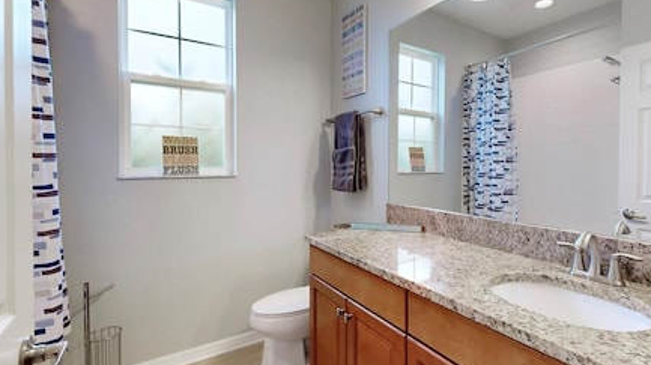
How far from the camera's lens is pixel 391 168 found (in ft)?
6.65

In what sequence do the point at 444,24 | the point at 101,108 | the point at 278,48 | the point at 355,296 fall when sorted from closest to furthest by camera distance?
the point at 355,296, the point at 444,24, the point at 101,108, the point at 278,48

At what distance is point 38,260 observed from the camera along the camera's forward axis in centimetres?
158

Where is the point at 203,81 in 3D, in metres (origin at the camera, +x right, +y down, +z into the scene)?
(-0.76, -0.66, 2.36)

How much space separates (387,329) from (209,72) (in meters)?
1.97

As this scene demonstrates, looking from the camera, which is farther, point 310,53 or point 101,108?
point 310,53

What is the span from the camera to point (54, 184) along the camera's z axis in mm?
1631

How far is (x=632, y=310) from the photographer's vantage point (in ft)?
2.73

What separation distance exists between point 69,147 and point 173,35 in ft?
2.87

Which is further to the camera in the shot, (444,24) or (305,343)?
(305,343)

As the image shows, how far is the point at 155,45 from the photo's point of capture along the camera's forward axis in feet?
7.41

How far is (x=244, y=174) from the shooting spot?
7.96 feet

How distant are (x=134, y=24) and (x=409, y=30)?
162cm

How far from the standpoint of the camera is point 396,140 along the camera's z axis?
198cm

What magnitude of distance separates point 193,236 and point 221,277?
0.33 m

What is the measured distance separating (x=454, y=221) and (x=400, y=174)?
1.53 feet

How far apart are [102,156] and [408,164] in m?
1.68

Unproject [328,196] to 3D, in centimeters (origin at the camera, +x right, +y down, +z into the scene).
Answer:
(5, 10, 270)

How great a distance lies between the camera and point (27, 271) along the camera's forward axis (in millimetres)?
796

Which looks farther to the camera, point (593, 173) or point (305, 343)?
point (305, 343)

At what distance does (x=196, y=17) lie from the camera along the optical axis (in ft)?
7.71

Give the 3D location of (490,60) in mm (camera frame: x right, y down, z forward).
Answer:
(744, -547, 1425)

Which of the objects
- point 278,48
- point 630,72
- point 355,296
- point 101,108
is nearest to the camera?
point 630,72
